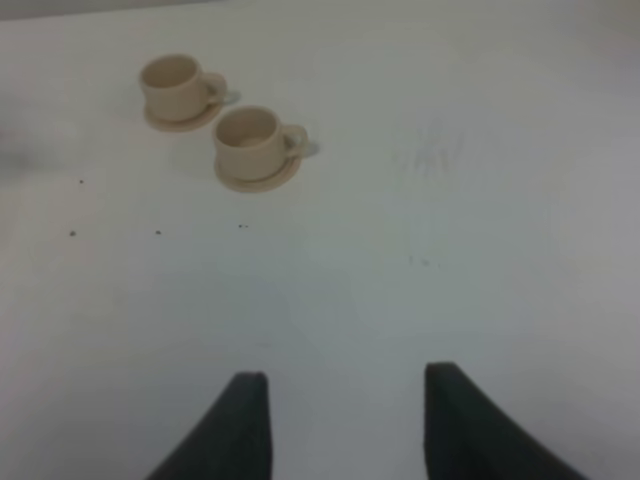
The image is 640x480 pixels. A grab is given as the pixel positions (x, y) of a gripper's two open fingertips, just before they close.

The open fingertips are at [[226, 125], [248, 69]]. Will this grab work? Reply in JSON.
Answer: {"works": false, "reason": "misses"}

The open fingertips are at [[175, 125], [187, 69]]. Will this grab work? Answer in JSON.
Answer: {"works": true}

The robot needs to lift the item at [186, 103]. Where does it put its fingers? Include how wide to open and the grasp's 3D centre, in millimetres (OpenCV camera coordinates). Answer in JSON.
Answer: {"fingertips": [[161, 120], [211, 70]], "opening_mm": 83, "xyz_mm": [-125, -136, 570]}

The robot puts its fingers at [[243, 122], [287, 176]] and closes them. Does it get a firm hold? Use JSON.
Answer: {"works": true}

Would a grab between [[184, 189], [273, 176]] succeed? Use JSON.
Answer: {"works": false, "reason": "slips"}

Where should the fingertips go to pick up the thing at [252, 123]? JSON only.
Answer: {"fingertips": [[208, 170], [295, 159]]}

